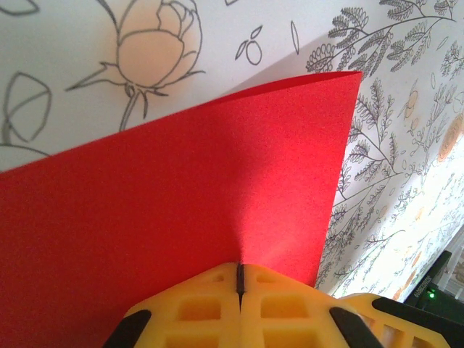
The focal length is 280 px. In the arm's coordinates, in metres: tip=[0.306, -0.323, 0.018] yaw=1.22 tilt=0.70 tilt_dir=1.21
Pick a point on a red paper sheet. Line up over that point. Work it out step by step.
Red paper sheet: at (118, 217)
Where the gripper would land: (236, 274)
Offset right in the image ≈ -0.032 m
Offset up in the image ≈ 0.038 m
Image right, in the arm's axes = (cos(yaw), sin(yaw)) = (cos(1.22), sin(1.22)) = (0.344, 0.939)
Image up, in the arm's axes = (-sin(yaw), cos(yaw)) = (-0.939, 0.344)
Move = offset right × image right + offset up × image up = -0.032 × (0.344, 0.939) + 0.038 × (-0.939, 0.344) = (-0.047, -0.017) m
New position = tip + move = (0.306, -0.323) + (-0.047, -0.017) = (0.259, -0.340) m
Distance to move = √((-0.047)² + (-0.017)²) = 0.050 m
Lined up before moving (within 0.02 m)? 0.050 ≥ 0.02, so no
